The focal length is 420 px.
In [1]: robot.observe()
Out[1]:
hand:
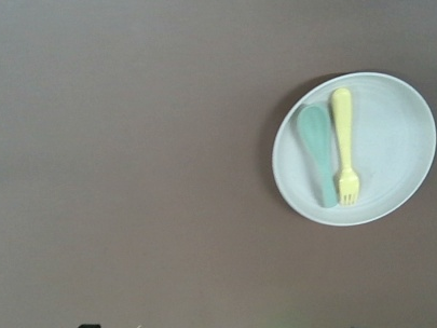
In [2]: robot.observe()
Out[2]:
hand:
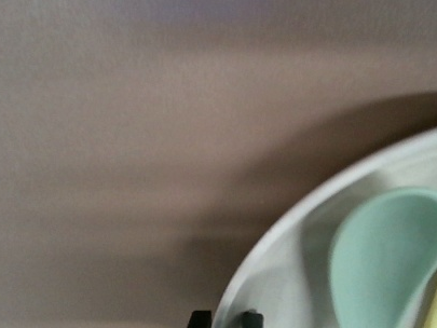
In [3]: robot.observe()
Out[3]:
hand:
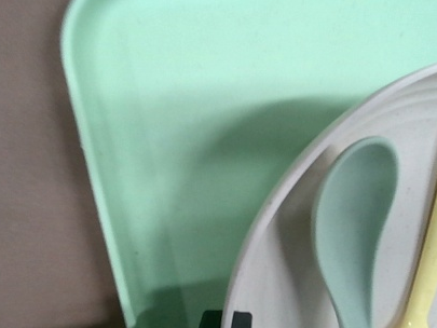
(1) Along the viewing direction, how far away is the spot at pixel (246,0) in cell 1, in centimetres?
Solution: That's 45.0cm.
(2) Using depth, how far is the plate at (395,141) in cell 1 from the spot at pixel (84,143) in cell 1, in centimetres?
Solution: About 38.0cm.
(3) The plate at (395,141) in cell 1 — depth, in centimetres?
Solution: Depth: 51.0cm.
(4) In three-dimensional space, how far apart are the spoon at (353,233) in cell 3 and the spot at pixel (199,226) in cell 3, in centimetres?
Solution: About 6.3cm, straight-line.
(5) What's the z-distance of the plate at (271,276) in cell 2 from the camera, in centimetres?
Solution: About 14.7cm from the camera.
